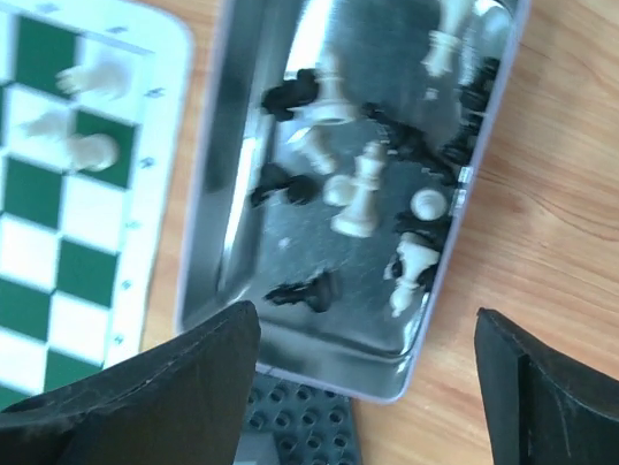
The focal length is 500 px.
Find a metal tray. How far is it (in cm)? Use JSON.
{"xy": [343, 350], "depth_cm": 28.1}
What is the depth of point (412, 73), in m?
0.239
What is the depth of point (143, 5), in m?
0.245
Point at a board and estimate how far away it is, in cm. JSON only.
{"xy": [48, 227], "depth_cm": 28.1}
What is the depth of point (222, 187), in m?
0.245
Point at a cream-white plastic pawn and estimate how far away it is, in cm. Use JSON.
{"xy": [441, 51], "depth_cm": 22.7}
